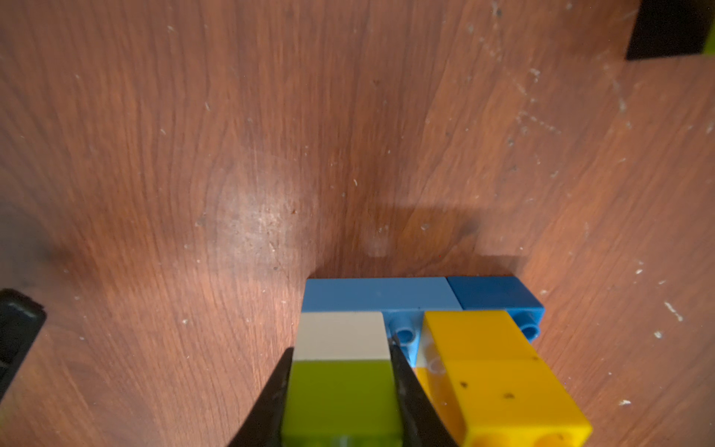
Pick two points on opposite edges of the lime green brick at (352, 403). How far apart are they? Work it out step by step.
Real size ≈ 3.0 cm
Edge pixels: (286, 403), (397, 403)
Size in pixels = 397 − 286 = 111 px
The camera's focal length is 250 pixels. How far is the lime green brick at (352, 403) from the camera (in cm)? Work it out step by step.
Depth = focal length × real size / size in pixels = 250 × 3.0 / 111 = 6.8 cm
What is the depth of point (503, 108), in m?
0.086
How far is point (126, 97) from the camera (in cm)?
8.1
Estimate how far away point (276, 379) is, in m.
0.078
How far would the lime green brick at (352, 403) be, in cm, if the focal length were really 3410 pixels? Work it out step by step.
Depth = focal length × real size / size in pixels = 3410 × 3.0 / 111 = 92.2 cm
